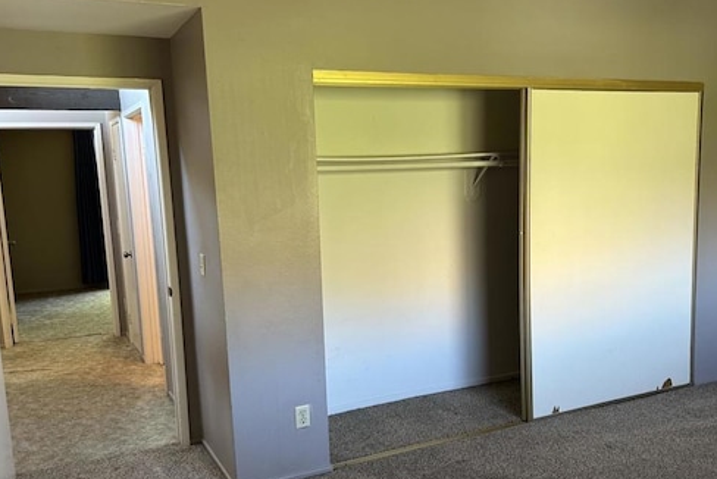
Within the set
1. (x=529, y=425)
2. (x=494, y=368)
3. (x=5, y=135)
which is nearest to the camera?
(x=529, y=425)

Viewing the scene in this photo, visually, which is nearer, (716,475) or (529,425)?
(716,475)

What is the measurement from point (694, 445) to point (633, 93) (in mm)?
2005

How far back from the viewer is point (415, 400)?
4075 mm

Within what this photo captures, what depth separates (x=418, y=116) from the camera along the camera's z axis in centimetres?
392

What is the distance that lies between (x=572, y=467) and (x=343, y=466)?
3.76 feet

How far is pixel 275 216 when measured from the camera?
2875 millimetres

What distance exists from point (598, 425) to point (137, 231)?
362 cm

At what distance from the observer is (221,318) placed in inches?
114

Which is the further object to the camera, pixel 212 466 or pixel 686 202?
pixel 686 202

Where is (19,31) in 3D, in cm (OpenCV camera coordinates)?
(-156, -96, 292)

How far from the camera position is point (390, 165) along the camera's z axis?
3.87m

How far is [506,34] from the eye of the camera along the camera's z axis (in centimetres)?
328

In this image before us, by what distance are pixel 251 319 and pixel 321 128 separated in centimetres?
134

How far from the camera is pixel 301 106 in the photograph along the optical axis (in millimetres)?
2865

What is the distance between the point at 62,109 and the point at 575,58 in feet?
13.1

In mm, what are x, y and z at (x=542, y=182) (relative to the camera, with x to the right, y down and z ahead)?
(1042, -319, 3506)

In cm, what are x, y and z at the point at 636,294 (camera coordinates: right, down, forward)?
(175, 35, 388)

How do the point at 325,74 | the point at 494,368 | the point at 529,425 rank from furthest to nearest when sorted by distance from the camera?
the point at 494,368 → the point at 529,425 → the point at 325,74

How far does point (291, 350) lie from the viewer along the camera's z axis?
299cm

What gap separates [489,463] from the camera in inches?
124

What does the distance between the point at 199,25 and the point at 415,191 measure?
177cm
